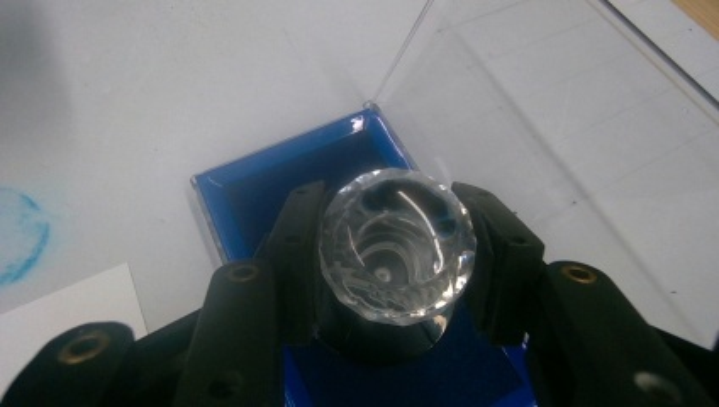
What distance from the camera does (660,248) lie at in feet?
0.545

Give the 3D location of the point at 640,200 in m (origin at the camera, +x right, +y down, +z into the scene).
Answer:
(0.135, -0.001, 0.175)

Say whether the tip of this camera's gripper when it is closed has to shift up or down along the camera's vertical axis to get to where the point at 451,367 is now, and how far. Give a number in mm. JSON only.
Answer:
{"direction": "down", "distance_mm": 50}

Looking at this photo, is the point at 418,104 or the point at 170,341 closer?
the point at 170,341

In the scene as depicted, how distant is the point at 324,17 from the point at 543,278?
7.59 inches

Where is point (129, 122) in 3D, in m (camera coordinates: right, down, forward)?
(-0.110, -0.039, 0.176)

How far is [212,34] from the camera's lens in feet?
0.658

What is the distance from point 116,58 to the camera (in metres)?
0.190

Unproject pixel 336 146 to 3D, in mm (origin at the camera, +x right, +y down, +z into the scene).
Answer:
(-10, -24, 160)

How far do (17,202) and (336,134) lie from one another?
14.0cm

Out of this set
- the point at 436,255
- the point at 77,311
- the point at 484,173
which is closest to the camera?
the point at 436,255

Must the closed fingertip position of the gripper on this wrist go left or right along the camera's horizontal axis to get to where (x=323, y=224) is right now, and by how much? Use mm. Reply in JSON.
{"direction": "left", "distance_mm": 17}

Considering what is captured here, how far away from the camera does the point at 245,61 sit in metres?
0.194

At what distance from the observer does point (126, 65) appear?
189 millimetres

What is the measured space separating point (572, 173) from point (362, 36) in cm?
13.3

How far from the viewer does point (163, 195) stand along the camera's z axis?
16.2 centimetres

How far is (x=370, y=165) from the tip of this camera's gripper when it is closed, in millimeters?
51

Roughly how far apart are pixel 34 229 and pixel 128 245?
0.130 feet

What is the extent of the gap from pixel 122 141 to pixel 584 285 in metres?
0.189

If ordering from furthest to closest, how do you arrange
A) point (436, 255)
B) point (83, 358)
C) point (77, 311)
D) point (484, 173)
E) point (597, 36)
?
point (597, 36) → point (484, 173) → point (77, 311) → point (436, 255) → point (83, 358)

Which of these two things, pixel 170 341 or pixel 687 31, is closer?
pixel 170 341

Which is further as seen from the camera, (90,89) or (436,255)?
(90,89)

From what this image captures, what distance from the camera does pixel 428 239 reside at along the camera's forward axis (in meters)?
0.089

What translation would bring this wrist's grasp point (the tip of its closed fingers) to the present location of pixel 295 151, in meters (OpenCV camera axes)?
(-0.036, -0.029, 0.045)

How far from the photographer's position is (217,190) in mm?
148

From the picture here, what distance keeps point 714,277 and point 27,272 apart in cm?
29.0

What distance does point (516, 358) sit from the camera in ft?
0.421
